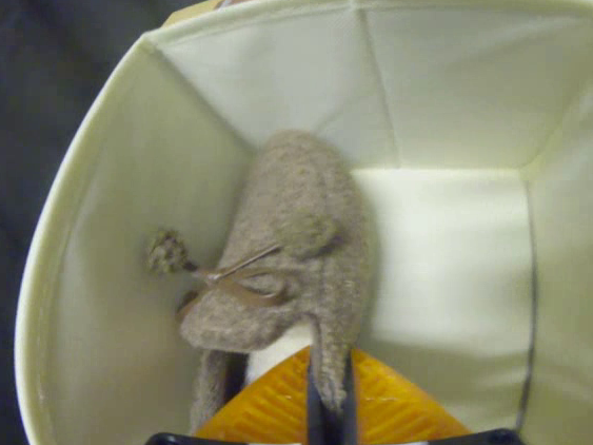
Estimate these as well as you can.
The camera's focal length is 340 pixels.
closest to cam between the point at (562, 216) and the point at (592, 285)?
the point at (592, 285)
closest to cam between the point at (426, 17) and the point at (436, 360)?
the point at (426, 17)
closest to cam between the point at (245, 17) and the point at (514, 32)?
the point at (514, 32)
